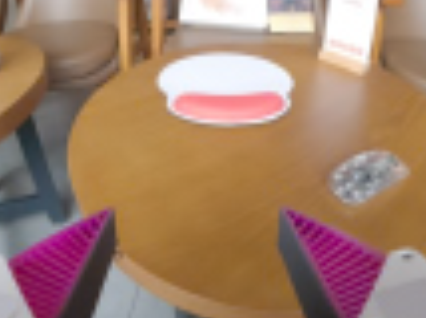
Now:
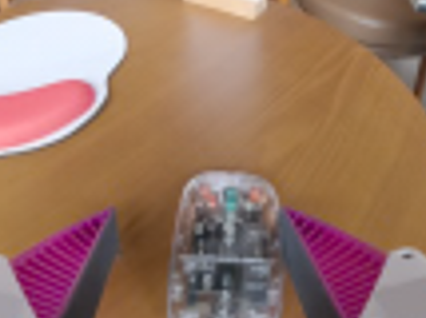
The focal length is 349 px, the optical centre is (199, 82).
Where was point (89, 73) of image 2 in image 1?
[277, 90]
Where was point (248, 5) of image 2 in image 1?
[359, 65]
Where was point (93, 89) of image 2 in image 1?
[282, 98]
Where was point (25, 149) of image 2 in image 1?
[249, 122]
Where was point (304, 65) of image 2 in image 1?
[391, 101]
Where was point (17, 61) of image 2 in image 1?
[223, 80]
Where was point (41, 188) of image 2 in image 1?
[264, 140]
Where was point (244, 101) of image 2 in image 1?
[361, 114]
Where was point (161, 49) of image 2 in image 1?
[312, 85]
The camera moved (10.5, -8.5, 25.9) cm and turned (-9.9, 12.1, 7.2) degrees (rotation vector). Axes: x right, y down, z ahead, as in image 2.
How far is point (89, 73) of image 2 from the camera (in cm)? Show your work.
Same point in image 1: (277, 90)
Lens distortion: small
With the camera's turn undone = (277, 90) rotated by (9.9, -12.1, -7.2) degrees = (199, 25)
Shift in x = 199 - 89 = 110 px
Pixels from centre = 199 - 199 = 0 px
Depth = (focal length * move right - pixels from centre * move ahead) / shift = (349 * 10.5 - 0 * 25.9) / 110 = (3664.5 - 0) / 110 = 3664.5 / 110 = 33.3 cm
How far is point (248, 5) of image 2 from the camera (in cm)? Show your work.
Same point in image 1: (359, 65)
Lens distortion: too large to triangulate
Estimated depth ~ 42.2 cm
